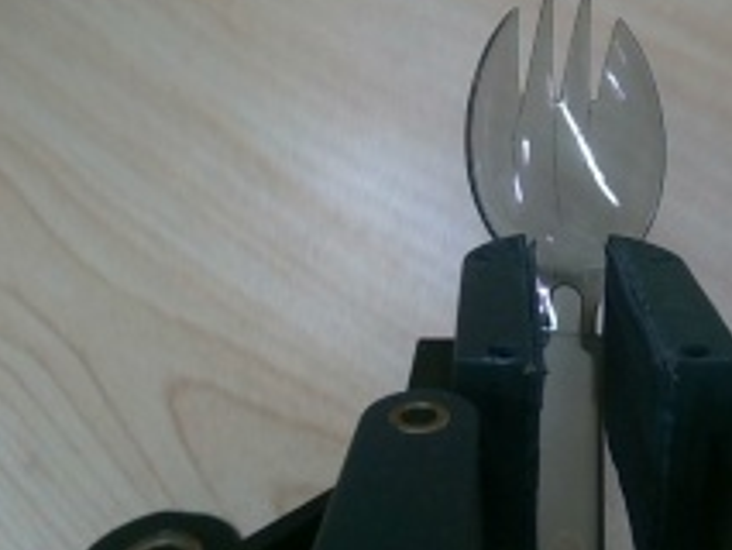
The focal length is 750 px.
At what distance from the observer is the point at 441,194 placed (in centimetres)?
14.8

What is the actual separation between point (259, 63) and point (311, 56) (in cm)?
1.1

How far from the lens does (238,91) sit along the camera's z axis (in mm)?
166

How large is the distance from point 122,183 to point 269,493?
0.07 m

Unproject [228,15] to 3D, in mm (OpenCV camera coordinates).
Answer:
(-30, -58, 173)

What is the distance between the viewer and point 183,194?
0.16 m

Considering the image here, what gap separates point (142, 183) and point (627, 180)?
0.10 metres

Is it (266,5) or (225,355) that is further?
(266,5)

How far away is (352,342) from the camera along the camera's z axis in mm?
143

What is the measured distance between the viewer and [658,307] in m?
0.08

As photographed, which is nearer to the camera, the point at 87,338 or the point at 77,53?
the point at 87,338

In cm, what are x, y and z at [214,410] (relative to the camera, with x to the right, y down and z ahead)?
(-2.7, 2.5, 14.5)

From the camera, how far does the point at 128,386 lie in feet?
0.49

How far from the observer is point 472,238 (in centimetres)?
14.4

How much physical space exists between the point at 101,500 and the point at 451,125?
9.6 cm

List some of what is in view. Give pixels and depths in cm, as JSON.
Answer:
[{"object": "metal spork", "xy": [565, 125], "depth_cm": 10.7}]

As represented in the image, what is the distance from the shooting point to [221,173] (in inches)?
6.32
